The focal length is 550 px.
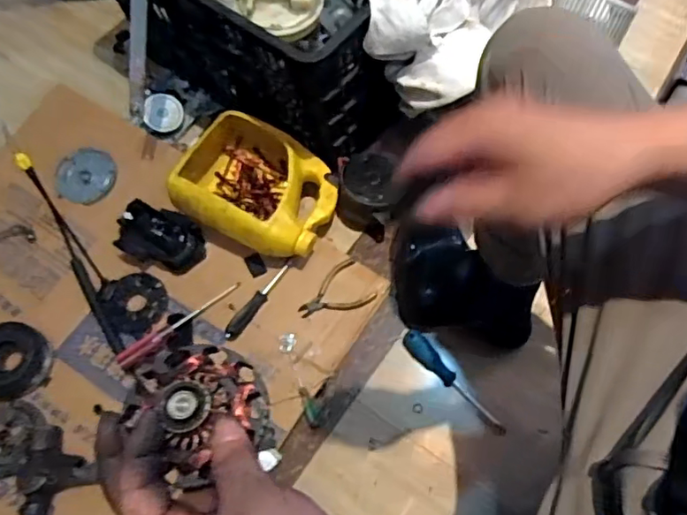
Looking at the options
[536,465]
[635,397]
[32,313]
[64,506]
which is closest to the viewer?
[635,397]

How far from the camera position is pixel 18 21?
3.884 feet

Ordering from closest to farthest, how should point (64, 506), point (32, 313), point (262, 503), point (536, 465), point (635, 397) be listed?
1. point (262, 503)
2. point (635, 397)
3. point (536, 465)
4. point (64, 506)
5. point (32, 313)

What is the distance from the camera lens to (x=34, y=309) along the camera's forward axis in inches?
36.53

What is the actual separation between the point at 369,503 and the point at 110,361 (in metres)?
0.440

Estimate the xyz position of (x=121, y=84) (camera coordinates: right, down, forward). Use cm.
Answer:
(-39.9, -31.7, 109.2)

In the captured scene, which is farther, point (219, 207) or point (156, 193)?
point (156, 193)

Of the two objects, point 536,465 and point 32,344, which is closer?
point 536,465

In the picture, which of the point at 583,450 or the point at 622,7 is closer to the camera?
the point at 583,450

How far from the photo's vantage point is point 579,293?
0.455 metres

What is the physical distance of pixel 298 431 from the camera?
2.609 feet

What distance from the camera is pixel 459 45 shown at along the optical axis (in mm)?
778

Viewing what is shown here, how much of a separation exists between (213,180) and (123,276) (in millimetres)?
203

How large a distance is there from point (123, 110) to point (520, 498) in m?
0.927

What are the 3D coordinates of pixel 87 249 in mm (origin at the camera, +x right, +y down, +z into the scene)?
(-397, -11, 940)

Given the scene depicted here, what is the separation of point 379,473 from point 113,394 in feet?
1.348

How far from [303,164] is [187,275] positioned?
9.94 inches

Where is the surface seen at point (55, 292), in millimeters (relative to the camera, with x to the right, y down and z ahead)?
(-444, 58, 935)

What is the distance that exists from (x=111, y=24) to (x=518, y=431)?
106.2 centimetres

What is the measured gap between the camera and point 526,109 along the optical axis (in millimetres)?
273

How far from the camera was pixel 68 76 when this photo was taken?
111.0 cm

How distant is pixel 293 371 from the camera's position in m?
0.823

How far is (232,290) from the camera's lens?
35.21 inches
